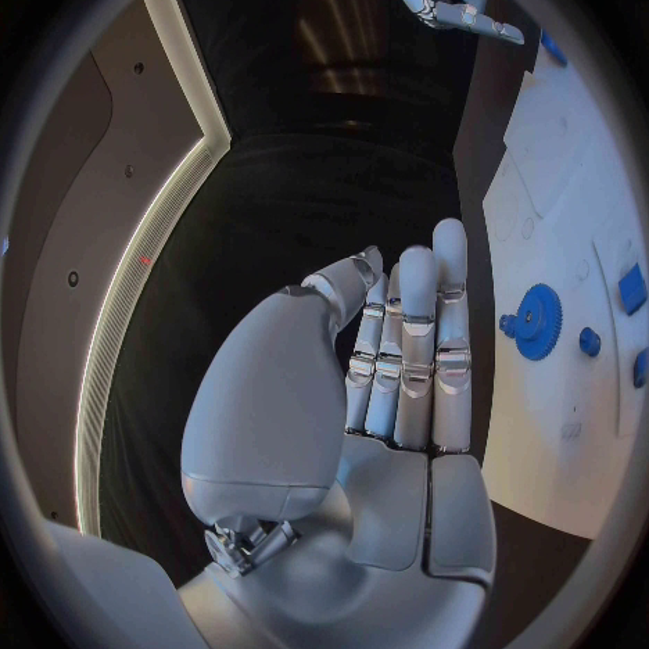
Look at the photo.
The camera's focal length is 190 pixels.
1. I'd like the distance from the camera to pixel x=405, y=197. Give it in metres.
approx. 0.711 m
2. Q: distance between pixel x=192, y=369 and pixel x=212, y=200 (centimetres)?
approx. 91.3 cm
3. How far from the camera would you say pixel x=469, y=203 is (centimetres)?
approx. 35.3 cm
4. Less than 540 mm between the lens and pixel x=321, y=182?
no
